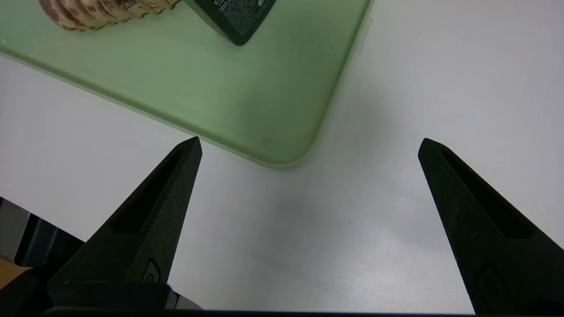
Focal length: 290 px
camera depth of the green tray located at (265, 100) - 24.2cm.
